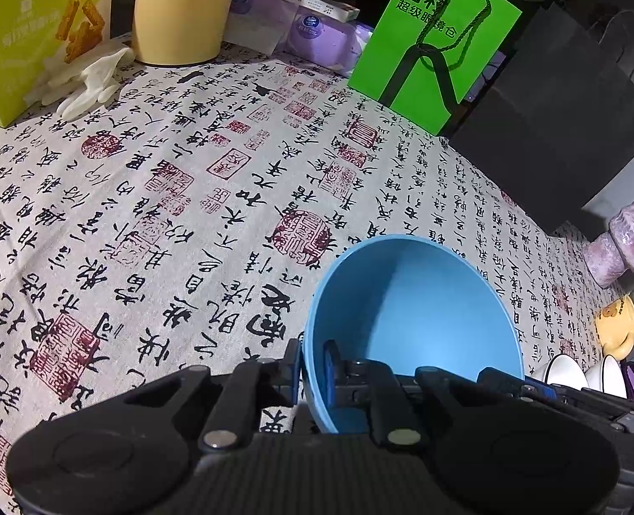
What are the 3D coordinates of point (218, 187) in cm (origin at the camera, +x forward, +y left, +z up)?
(25.8, 8.5, 6.1)

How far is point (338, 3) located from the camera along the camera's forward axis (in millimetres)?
399

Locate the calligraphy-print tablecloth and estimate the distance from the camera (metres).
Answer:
(189, 208), 0.236 metres

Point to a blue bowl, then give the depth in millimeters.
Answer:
(420, 318), 220 millimeters

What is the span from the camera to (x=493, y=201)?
1.396 ft

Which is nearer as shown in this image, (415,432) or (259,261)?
(415,432)

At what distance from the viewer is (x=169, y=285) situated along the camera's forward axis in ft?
0.647

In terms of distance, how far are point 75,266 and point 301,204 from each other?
0.639 feet

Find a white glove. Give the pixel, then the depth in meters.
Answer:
(88, 82), 0.246 meters

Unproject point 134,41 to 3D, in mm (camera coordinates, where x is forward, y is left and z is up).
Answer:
(310, 257, 312)

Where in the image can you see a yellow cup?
[618, 326]

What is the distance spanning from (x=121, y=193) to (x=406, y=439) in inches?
10.27

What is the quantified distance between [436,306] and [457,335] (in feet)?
0.093

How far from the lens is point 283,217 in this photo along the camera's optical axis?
0.864 feet

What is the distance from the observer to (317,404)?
119mm

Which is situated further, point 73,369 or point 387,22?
point 387,22

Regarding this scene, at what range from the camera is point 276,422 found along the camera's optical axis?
0.175 metres

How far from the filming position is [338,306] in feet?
0.605

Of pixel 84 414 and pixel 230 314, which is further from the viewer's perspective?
pixel 230 314

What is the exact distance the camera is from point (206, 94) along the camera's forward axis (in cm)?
33.0

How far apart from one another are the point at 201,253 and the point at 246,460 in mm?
188
